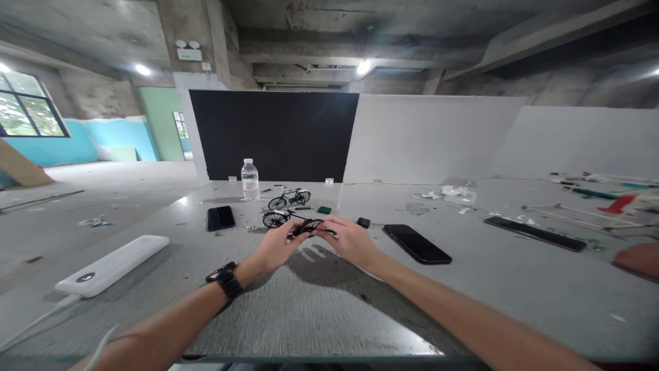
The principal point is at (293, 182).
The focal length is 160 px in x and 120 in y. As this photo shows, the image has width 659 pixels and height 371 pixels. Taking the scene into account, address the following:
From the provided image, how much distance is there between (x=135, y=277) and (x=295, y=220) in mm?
329

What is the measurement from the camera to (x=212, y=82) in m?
1.768

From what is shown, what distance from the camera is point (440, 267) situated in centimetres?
33.9

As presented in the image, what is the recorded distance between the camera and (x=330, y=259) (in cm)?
35.0

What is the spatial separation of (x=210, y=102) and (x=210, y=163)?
40.7 centimetres

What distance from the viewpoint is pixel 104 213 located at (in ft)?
6.026

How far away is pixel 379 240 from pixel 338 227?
197 millimetres

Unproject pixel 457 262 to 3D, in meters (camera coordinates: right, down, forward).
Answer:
(0.363, 0.234, 0.354)

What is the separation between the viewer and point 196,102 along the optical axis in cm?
78.0

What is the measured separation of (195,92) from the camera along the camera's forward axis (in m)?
0.764

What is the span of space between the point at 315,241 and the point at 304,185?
52.2 centimetres

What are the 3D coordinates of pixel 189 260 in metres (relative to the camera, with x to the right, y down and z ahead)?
(-0.222, 0.220, 0.341)

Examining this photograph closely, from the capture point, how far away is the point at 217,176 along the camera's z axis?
96.3 centimetres

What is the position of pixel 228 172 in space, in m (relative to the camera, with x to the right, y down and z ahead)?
(-0.395, -0.081, 0.966)

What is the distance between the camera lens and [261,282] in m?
0.290

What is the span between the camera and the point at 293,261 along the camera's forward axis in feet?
1.126

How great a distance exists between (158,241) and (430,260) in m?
0.618

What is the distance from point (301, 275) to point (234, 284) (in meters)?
0.130
